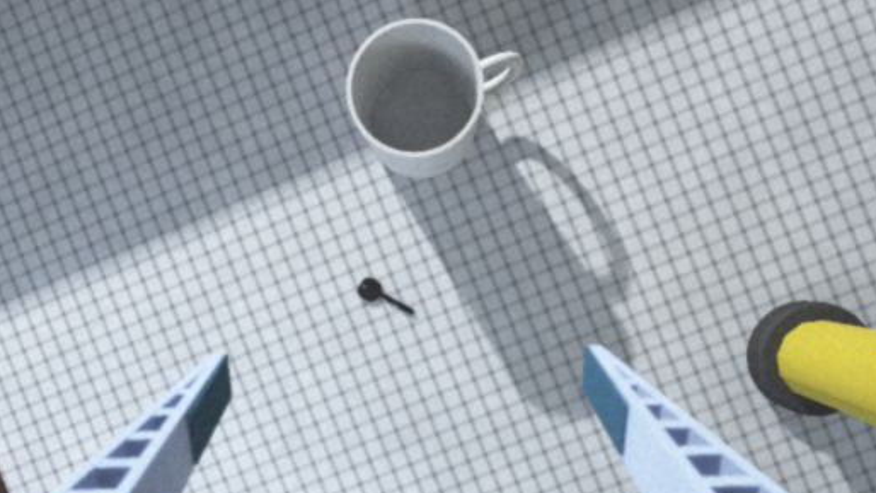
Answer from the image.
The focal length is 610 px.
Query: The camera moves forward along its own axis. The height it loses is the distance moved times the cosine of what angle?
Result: 1°
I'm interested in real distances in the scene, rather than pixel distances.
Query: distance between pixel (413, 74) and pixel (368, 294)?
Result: 7.3 inches
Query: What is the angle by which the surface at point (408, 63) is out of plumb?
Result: 1°
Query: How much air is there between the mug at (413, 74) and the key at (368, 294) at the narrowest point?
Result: 3.5 inches
